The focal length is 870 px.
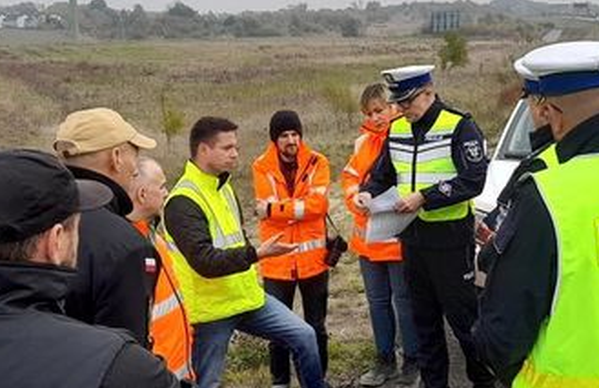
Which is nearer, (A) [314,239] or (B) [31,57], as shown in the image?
(A) [314,239]

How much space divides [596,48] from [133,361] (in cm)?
149

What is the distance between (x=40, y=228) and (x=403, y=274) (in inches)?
143

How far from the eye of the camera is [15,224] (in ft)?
5.94

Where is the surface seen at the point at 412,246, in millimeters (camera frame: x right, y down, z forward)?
(645, 301, 4898)

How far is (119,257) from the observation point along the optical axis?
8.97ft

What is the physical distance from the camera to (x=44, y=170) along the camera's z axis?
1.88m

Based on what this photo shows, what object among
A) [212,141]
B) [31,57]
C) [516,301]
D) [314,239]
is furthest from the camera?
[31,57]

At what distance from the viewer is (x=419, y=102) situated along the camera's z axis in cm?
481

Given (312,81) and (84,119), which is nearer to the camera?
(84,119)

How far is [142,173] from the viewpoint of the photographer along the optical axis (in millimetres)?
3461

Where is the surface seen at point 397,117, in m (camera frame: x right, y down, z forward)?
(0.59, -0.46, 5.15)

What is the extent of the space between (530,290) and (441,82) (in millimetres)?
31781

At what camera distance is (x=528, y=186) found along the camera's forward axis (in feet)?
7.24

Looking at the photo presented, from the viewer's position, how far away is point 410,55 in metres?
66.6

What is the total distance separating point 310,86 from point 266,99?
408 centimetres

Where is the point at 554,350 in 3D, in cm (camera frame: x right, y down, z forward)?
(67, 41, 219)

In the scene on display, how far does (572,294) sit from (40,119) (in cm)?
3186

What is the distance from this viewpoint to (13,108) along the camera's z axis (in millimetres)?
36591

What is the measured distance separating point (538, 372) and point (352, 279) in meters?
5.99

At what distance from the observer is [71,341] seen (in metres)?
1.76

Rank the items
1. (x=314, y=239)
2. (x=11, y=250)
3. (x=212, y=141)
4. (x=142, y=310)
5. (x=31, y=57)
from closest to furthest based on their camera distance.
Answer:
1. (x=11, y=250)
2. (x=142, y=310)
3. (x=212, y=141)
4. (x=314, y=239)
5. (x=31, y=57)

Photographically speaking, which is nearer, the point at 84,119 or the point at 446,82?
the point at 84,119
